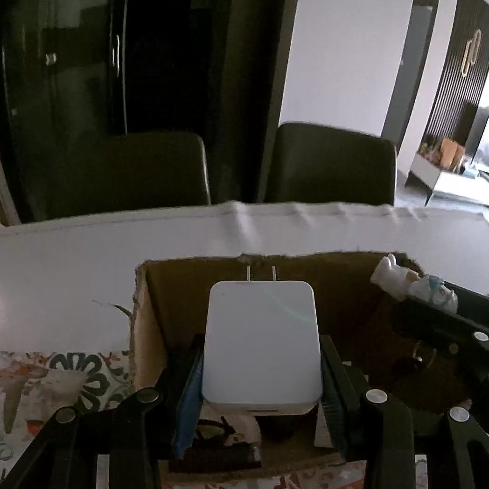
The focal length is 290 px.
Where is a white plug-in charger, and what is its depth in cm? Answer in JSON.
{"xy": [263, 353], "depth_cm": 9.9}
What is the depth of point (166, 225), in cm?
47.3
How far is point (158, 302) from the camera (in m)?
0.22
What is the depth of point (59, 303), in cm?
32.9
